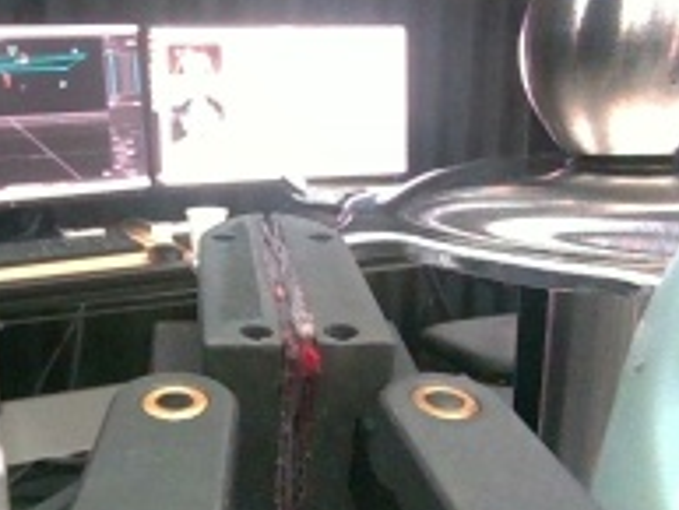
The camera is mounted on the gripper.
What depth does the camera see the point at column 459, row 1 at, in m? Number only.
2.38
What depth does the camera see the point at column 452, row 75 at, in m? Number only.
2.41
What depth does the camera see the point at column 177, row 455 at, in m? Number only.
0.06
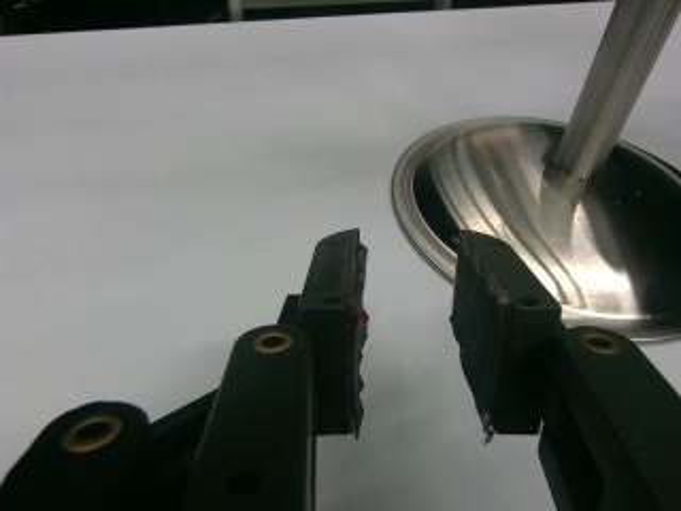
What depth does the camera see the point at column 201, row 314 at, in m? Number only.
0.15
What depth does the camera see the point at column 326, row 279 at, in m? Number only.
0.08
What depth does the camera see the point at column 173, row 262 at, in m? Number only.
0.17
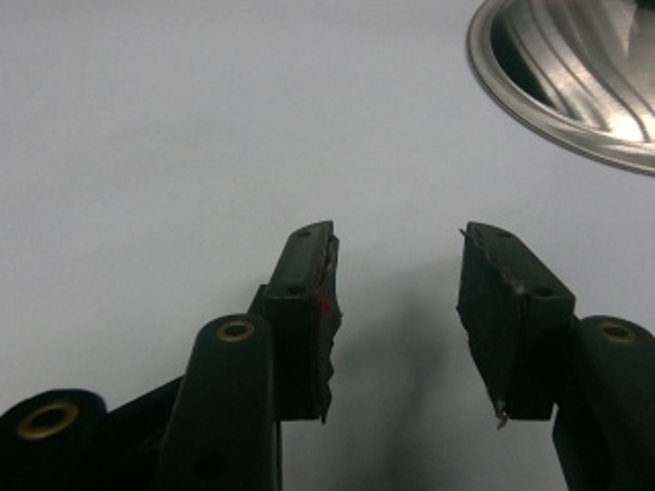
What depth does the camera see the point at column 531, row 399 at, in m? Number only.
0.07
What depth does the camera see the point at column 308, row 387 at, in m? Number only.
0.07
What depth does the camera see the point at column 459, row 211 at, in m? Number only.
0.14
